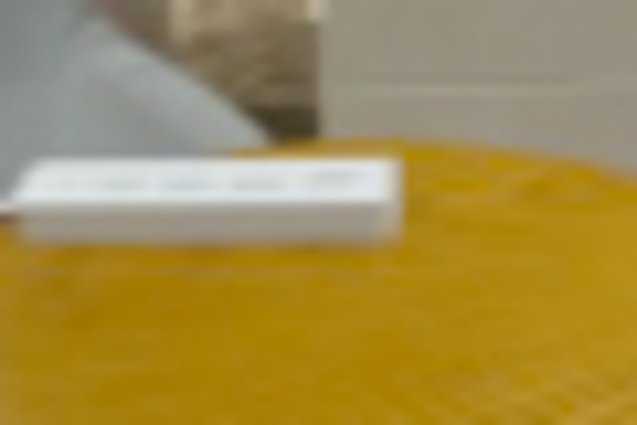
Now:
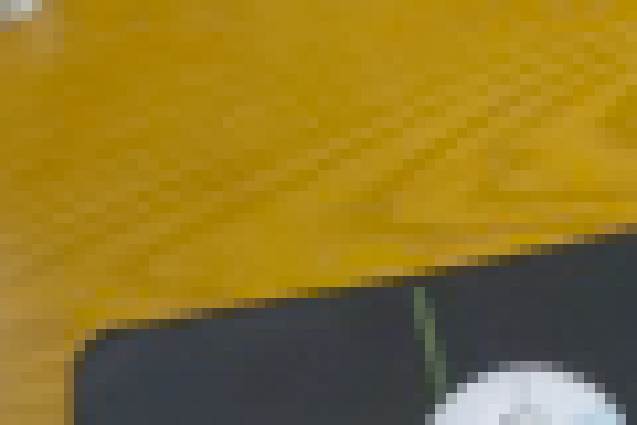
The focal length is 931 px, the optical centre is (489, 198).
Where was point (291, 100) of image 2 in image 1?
out of view
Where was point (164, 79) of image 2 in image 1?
[540, 304]
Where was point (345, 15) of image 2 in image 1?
out of view
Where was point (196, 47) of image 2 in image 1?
[557, 281]
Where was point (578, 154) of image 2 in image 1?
out of view
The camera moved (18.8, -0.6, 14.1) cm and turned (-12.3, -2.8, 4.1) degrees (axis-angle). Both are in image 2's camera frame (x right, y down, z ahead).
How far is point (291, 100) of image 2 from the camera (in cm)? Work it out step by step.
In image 1: out of view, so can't triangulate
Estimated depth ≈ 35.8 cm
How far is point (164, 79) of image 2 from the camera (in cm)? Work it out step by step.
In image 1: (540, 304)
Lens distortion: too large to triangulate
Estimated depth ≈ 36.9 cm
